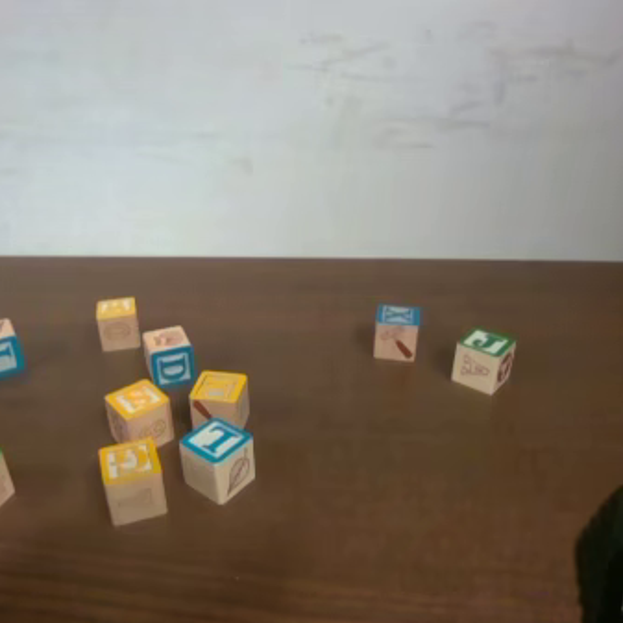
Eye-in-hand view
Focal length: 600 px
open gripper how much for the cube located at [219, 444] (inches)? 1.7
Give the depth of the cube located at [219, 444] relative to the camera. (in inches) 13.0
